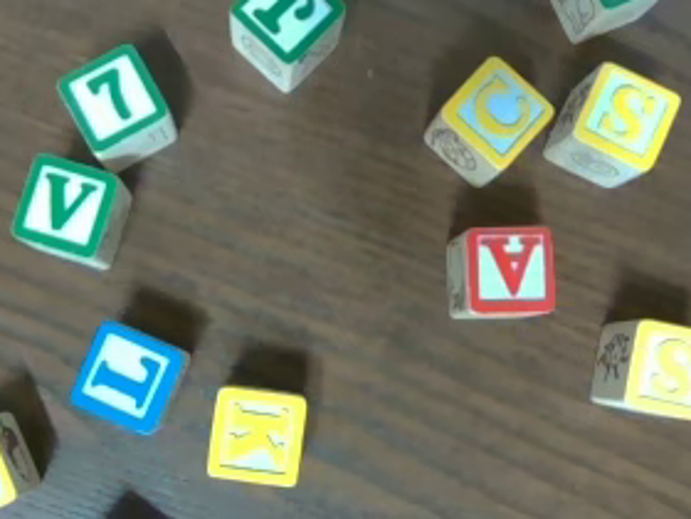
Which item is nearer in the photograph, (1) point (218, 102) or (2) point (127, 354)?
(2) point (127, 354)

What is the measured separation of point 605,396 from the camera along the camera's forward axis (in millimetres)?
292

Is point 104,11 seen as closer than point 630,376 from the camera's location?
No

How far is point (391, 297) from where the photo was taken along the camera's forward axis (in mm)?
302

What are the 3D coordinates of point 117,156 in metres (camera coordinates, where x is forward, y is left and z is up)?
(0.280, 0.081, 0.036)

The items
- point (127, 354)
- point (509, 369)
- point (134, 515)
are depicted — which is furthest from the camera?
point (509, 369)

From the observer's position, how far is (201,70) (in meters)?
0.306

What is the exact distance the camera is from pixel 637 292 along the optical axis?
0.313 m

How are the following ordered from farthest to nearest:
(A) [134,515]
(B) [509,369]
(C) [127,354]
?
(B) [509,369] > (A) [134,515] > (C) [127,354]

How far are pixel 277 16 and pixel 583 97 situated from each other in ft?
0.363

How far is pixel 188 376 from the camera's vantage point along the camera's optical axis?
0.953ft

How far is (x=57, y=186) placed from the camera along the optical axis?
0.265 meters

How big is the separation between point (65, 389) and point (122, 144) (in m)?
0.092

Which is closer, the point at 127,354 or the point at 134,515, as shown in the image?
the point at 127,354

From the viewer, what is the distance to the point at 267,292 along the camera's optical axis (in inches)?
11.72

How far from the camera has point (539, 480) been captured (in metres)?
0.299

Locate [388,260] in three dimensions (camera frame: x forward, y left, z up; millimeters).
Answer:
(304, -15, -1)

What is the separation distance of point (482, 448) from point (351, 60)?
0.154 meters

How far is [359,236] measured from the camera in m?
0.304

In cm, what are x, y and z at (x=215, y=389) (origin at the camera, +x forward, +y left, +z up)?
(29.1, 4.8, -4.8)

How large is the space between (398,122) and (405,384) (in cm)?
9.9

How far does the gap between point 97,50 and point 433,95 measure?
129mm

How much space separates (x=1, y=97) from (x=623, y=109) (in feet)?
0.738
